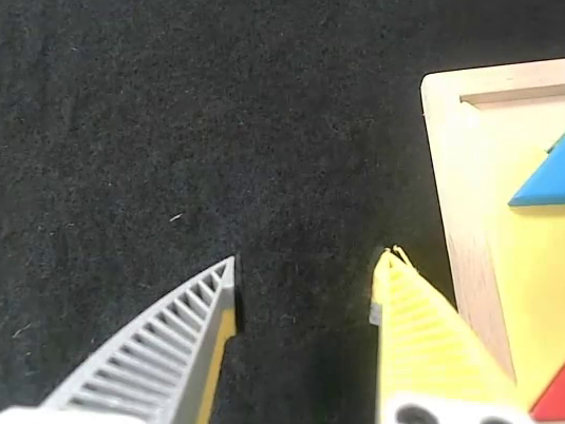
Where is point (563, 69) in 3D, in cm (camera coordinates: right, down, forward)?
(9.4, -4.8, 16.2)

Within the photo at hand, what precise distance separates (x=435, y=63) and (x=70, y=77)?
0.138m

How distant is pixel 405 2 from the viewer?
181 millimetres

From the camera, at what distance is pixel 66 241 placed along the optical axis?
0.163m

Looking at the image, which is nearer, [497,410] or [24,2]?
[497,410]

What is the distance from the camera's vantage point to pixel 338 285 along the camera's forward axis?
151 mm

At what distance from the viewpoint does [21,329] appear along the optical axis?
0.155 m

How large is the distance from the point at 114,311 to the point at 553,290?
13.3 centimetres

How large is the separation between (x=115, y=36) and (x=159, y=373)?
0.149m

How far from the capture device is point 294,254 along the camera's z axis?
0.509 feet

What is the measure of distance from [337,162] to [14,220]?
11.5 centimetres

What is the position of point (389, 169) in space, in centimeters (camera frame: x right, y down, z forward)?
(3.6, -1.4, 16.1)

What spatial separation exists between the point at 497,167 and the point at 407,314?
0.246 feet

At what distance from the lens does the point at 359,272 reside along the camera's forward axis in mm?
152

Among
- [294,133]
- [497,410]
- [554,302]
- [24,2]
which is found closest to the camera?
[497,410]

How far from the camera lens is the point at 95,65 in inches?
7.27

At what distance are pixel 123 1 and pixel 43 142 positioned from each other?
0.068 metres

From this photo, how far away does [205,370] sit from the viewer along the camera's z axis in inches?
3.89

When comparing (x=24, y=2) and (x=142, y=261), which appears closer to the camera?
(x=142, y=261)

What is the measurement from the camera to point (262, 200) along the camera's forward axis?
16.2cm

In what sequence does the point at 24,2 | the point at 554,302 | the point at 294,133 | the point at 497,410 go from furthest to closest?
the point at 24,2
the point at 294,133
the point at 554,302
the point at 497,410

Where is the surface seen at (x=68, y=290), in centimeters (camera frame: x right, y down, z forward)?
(-7.1, 2.6, 15.8)

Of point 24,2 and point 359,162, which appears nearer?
point 359,162
